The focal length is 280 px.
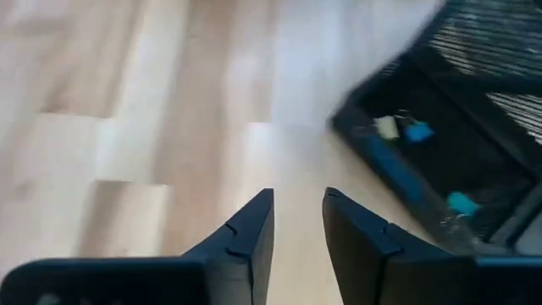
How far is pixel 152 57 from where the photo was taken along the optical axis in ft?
0.63

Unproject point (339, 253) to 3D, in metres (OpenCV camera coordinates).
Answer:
(0.020, 0.032, 0.087)

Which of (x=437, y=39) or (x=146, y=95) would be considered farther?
(x=146, y=95)

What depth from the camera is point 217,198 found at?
0.17m

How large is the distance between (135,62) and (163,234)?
118 mm

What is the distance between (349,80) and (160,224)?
0.512 ft

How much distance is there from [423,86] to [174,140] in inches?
6.07

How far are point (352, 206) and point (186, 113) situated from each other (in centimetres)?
13.1

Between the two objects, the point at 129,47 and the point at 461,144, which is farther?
the point at 129,47

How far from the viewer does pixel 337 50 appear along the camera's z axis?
0.672 feet

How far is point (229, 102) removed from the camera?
0.607 ft

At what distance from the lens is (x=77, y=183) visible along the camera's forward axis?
0.531 ft

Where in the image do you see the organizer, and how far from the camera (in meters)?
(457, 161), 0.162 meters

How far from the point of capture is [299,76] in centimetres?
19.5

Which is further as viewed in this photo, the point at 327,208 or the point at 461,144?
the point at 461,144

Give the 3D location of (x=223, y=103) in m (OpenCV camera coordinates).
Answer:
(-0.036, -0.033, 0.185)

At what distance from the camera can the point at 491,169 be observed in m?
0.15

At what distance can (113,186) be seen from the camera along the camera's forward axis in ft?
0.53
